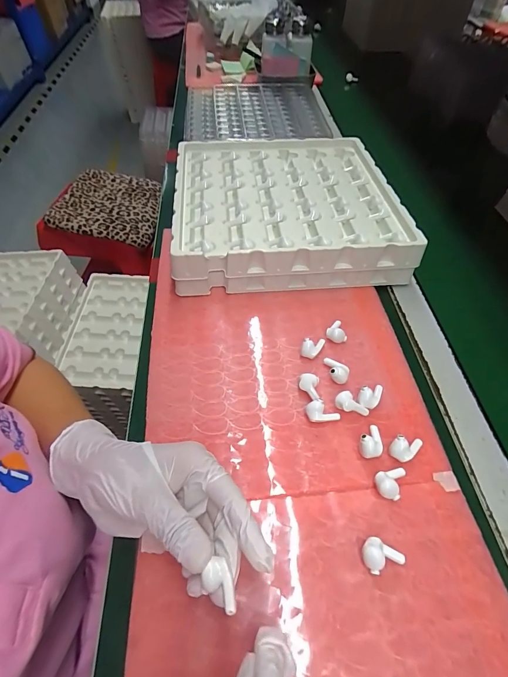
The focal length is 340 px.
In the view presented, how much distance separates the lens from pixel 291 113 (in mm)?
663

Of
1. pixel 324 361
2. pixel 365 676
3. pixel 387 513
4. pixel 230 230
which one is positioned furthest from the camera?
pixel 230 230

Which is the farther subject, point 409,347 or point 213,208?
point 213,208

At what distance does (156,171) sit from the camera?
1.35 metres

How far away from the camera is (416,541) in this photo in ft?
0.83

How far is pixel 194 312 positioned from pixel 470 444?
306 mm

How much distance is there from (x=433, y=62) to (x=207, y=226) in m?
0.87

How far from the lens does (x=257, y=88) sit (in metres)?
0.70

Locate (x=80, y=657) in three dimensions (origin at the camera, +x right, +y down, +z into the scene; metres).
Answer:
(-0.160, 0.295, 0.311)

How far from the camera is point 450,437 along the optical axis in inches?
12.19

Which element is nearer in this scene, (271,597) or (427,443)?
(271,597)

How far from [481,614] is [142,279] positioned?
2.490 ft

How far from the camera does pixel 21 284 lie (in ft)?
2.26

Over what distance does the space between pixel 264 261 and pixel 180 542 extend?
271 millimetres

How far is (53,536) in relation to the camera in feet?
0.78

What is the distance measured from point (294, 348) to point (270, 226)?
0.17 metres

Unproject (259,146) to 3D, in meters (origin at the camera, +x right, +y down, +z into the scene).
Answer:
(0.009, -0.299, 0.526)

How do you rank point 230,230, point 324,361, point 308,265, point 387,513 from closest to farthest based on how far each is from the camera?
1. point 387,513
2. point 324,361
3. point 308,265
4. point 230,230

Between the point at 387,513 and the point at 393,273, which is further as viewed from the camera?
the point at 393,273

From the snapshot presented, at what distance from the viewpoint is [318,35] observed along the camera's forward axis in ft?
3.55

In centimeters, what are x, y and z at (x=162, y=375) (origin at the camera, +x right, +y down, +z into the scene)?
(-9.1, 3.7, 33.5)

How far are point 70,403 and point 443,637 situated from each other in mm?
350

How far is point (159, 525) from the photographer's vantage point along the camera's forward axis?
21.1cm
